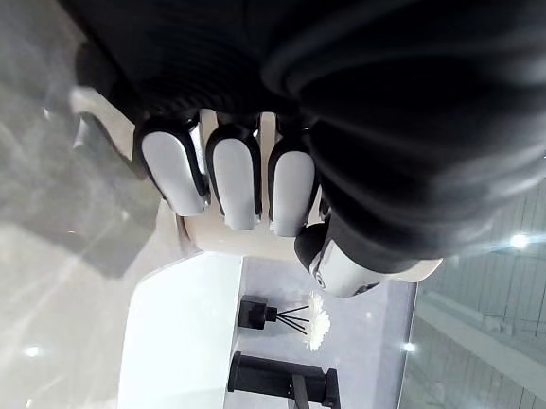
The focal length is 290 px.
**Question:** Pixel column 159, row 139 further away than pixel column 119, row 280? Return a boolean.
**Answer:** false

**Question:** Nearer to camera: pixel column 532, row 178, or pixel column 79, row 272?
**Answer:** Should be pixel column 532, row 178.

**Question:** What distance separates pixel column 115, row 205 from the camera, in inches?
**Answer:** I'd estimate 4.5 in.

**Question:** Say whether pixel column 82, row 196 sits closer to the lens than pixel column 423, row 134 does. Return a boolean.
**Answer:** false

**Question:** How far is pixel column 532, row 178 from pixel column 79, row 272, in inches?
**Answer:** Best guess: 4.7 in.

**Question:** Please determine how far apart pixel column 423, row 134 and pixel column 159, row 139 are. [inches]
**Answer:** Close to 2.9 in.

